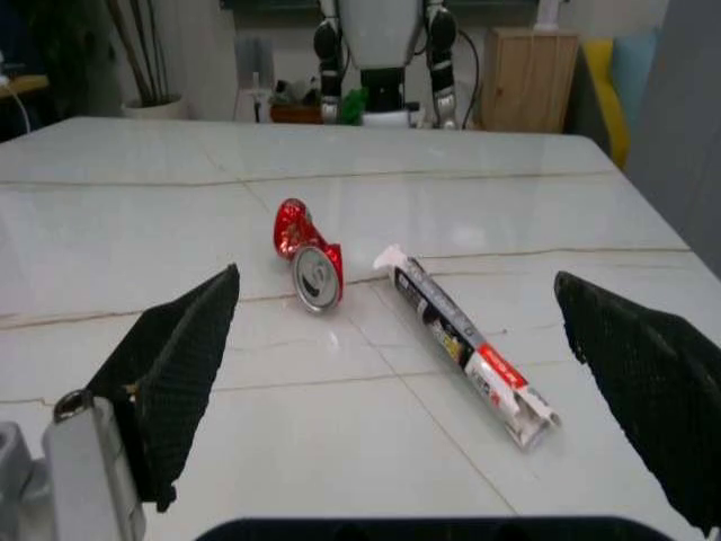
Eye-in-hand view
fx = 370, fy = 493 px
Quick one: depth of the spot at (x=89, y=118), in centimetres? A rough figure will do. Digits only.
99
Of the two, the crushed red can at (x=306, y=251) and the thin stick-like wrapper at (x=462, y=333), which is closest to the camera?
thin stick-like wrapper
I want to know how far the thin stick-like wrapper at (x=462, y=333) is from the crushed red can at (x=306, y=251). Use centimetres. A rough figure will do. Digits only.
16
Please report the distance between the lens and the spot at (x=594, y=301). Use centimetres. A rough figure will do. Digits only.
10
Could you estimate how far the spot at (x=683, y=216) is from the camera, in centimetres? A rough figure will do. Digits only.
115
